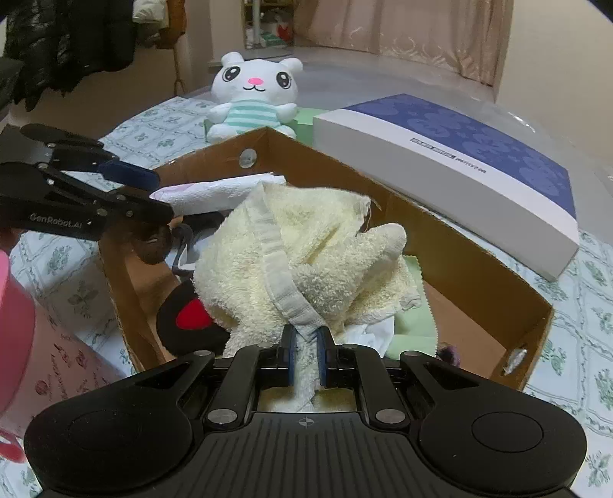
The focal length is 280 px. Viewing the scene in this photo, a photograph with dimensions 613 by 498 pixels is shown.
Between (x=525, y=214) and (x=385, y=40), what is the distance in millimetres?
1791

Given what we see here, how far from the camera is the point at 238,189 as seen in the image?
22.6 centimetres

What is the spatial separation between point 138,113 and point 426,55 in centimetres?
169.3

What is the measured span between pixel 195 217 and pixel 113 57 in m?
0.935

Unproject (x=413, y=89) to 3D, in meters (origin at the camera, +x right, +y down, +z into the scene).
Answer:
(0.326, -0.532, 0.704)

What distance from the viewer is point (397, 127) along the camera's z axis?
325 mm

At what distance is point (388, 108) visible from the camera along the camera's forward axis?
0.382m

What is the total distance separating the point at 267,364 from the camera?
0.090 metres

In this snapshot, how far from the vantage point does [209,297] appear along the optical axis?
0.478 feet

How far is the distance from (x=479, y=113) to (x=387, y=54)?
122.5cm

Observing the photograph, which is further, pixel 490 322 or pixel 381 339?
pixel 490 322

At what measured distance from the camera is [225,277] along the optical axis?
0.145 meters

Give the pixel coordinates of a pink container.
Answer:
[23,326]

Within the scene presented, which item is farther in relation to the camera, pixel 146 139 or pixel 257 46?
pixel 257 46

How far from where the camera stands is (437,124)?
35.2 centimetres

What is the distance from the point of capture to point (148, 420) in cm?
5.0

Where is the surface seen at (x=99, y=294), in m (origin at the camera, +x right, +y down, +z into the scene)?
(-0.201, 0.028, 0.226)

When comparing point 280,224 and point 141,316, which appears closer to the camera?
point 280,224
